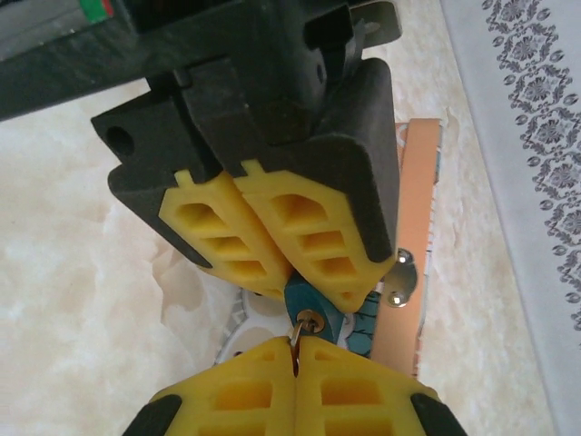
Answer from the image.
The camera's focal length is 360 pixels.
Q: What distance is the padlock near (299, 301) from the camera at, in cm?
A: Approximately 9.8cm
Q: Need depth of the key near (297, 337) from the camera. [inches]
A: Approximately 3.5in
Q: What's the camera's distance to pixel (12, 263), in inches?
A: Approximately 6.6in
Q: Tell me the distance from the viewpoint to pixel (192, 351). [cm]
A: Approximately 20.4cm
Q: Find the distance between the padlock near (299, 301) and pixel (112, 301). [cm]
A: Approximately 13.3cm
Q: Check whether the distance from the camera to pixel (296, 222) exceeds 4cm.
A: Yes
